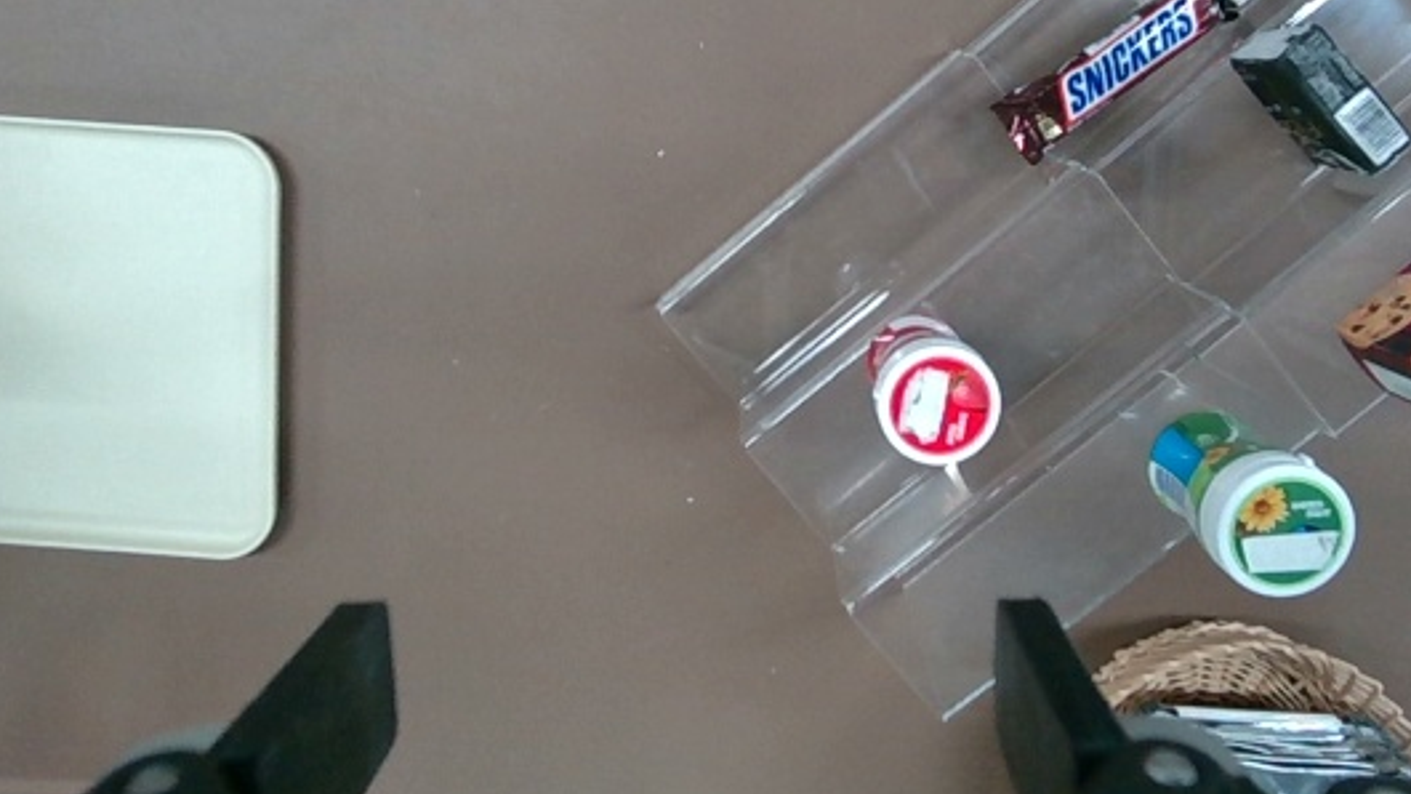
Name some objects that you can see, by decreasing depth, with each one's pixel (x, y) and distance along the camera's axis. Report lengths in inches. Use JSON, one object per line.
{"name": "chocolate bar", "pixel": [1300, 75], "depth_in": 18.9}
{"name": "white jar red label", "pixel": [935, 398], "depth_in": 16.3}
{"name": "white jar green label", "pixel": [1279, 526], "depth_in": 14.7}

